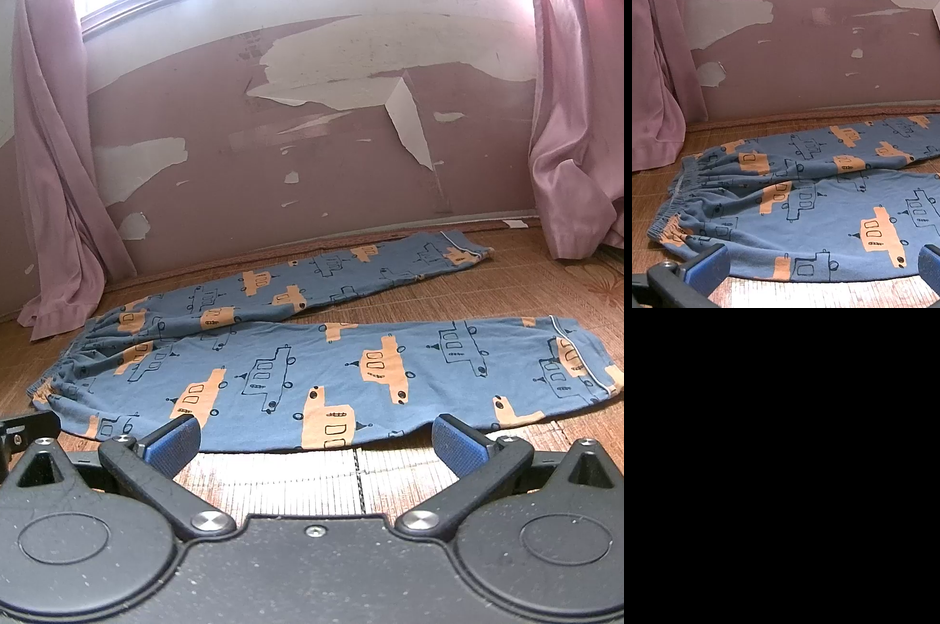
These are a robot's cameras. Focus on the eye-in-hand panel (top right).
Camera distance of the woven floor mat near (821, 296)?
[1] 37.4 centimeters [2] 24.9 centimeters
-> [2] 24.9 centimeters
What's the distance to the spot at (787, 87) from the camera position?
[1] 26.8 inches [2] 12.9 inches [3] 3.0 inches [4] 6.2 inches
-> [1] 26.8 inches
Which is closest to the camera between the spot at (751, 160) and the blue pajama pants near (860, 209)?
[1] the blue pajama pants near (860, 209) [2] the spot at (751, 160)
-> [1] the blue pajama pants near (860, 209)
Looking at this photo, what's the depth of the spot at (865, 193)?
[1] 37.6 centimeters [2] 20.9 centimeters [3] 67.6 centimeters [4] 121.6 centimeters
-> [1] 37.6 centimeters
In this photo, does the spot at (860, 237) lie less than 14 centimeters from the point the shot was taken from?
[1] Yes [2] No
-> [2] No
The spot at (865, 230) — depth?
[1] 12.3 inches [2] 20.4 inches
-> [1] 12.3 inches
